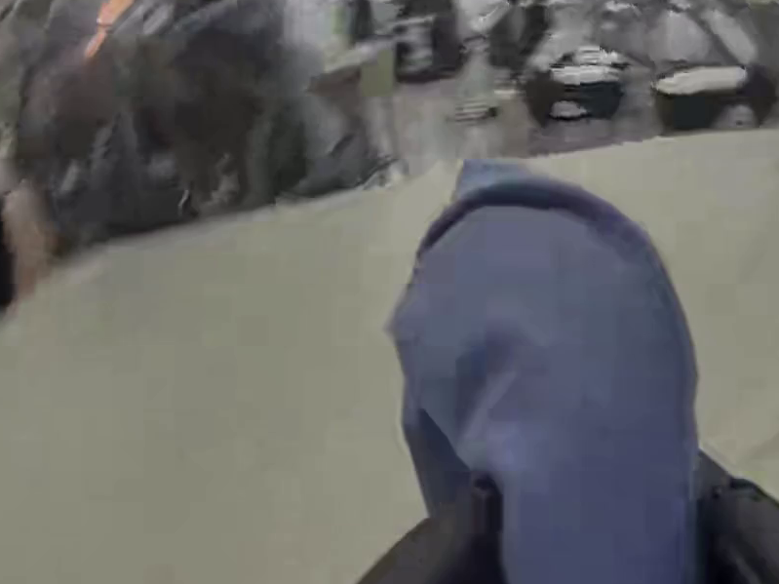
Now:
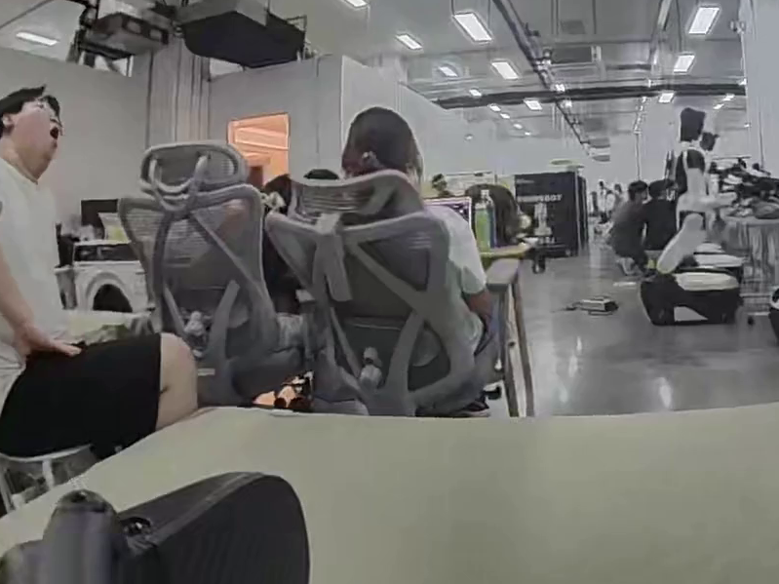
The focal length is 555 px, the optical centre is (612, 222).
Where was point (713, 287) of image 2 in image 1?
[592, 79]
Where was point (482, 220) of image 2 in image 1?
[335, 14]
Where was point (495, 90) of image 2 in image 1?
out of view
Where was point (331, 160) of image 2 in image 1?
hidden
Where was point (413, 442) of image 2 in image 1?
[262, 225]
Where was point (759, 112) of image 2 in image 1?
out of view
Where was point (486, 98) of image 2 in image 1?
out of view
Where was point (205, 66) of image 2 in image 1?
out of view
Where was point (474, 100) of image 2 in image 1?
out of view
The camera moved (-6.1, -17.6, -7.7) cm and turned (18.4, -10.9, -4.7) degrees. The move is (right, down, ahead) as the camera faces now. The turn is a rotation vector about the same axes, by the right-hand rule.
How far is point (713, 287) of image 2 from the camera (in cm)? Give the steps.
Same point in image 1: (592, 79)
Lens distortion: small
Corrected for the turn = (592, 79) rotated by (-18.4, 10.9, 4.7) degrees = (702, 263)
Disparity in y = 263 - 287 = -24 px
Pixels from centre = 263 - 222 = 41 px
Depth = (focal length * move down - pixels from centre * move ahead) / disparity = (555 * (-17.6) - 41 * (-7.7)) / (-24) = (-9768 - (-315.7)) / (-24) = -9452.3 / (-24) = 393.8 cm
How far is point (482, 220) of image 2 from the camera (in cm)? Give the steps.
Same point in image 1: (335, 14)
Lens distortion: too large to triangulate
Estimated depth: about 208.5 cm
